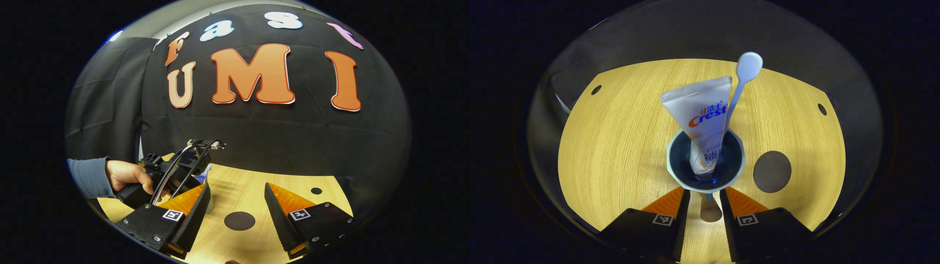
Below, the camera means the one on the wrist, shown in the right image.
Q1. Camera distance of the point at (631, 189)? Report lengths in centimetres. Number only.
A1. 18.6

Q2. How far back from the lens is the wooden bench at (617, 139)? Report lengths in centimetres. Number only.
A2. 22.5

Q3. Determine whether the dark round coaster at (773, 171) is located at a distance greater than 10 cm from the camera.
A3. Yes.

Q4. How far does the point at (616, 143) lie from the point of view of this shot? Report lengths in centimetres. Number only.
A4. 22.2

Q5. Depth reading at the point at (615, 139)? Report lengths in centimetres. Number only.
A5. 22.5

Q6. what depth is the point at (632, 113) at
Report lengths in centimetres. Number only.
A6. 25.0

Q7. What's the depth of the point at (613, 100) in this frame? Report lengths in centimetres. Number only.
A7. 26.9

